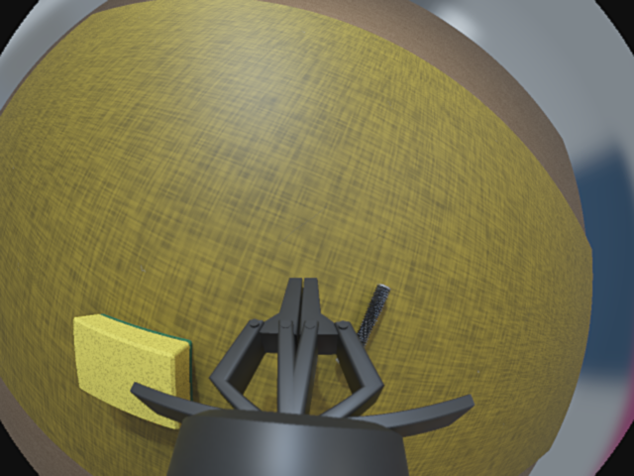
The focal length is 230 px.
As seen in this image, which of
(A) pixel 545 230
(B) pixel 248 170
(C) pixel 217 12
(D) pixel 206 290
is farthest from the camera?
(A) pixel 545 230

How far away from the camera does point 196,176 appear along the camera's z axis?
0.156m

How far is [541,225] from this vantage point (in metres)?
0.257

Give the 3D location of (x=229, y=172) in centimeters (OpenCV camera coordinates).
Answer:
(-6.8, -5.1, 16.2)

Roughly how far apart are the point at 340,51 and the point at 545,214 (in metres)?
0.446

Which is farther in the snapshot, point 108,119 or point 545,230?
point 545,230

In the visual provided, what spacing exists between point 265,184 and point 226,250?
5.7 centimetres

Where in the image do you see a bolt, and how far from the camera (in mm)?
[372, 312], 151 mm

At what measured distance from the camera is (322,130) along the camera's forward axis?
7.38 inches

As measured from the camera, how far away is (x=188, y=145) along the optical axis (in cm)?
15.9

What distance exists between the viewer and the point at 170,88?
0.541 ft

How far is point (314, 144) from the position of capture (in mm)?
183

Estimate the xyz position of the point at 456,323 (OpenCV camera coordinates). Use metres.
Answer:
(0.134, 0.083, 0.180)

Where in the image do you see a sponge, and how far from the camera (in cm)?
(131, 362), 8.8 cm

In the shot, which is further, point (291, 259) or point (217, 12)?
point (217, 12)

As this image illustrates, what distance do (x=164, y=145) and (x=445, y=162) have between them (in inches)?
11.06

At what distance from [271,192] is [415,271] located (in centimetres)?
13.4

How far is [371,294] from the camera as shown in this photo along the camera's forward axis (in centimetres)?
16.8

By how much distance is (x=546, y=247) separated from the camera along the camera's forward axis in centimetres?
25.2
